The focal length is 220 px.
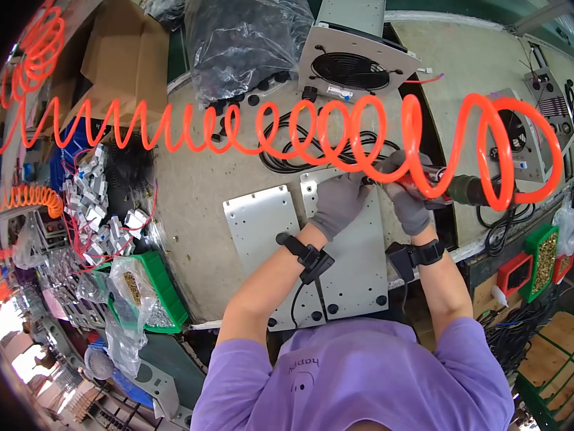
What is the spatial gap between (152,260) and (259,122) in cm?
46.5

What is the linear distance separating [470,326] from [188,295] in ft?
2.14

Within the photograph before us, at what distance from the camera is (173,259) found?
54.6 cm

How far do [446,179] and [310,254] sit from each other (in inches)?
9.77

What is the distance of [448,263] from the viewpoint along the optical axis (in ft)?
0.90

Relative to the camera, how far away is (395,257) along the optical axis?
310 millimetres

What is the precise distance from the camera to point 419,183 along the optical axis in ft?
0.42

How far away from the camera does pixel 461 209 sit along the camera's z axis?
1.376 feet

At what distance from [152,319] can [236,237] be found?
0.41 m

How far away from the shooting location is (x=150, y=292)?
48.4 centimetres

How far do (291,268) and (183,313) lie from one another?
1.403 feet

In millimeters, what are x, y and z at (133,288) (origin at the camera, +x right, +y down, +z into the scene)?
(-455, 212, 505)

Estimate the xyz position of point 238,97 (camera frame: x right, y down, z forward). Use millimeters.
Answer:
(-109, -250, 417)

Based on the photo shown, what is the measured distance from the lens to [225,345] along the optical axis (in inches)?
9.79

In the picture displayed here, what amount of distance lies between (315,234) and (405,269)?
164 millimetres

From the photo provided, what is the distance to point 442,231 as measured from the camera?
69.5 centimetres

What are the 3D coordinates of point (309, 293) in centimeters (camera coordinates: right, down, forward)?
(4.9, 17.7, 47.6)

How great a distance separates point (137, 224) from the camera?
50.3 centimetres
